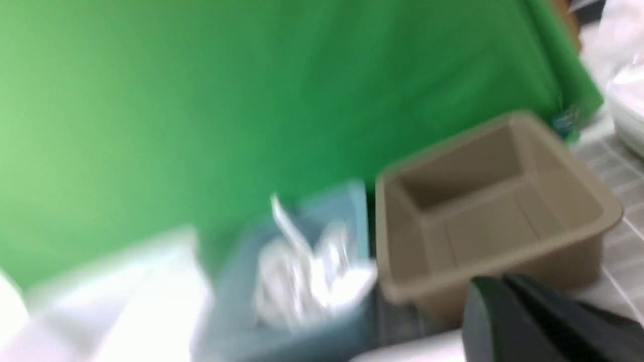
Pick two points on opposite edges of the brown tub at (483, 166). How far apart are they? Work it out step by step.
True size ≈ 22.5 cm
Edge pixels: (377, 251), (604, 184)
Size in pixels = sqrt((604 - 377)^2 + (251 - 184)^2) = 237 px
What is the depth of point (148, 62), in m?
0.63
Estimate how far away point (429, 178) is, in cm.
66.4
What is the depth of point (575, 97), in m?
0.63
